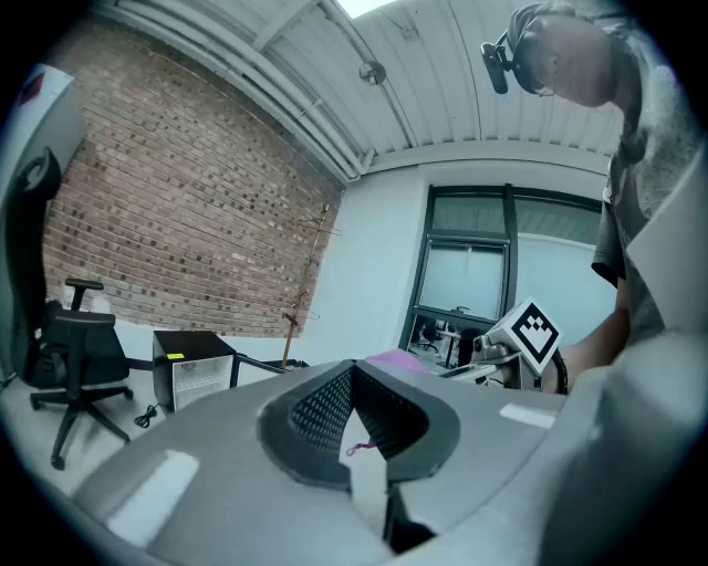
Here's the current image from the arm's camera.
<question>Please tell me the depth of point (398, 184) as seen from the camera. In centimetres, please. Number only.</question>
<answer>176</answer>
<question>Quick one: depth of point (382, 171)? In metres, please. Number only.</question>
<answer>1.94</answer>
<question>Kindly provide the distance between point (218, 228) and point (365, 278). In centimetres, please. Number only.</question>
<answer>140</answer>
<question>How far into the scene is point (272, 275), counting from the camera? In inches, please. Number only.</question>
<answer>62</answer>
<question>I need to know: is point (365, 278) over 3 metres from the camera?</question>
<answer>no</answer>
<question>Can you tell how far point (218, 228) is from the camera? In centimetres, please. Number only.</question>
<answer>110</answer>
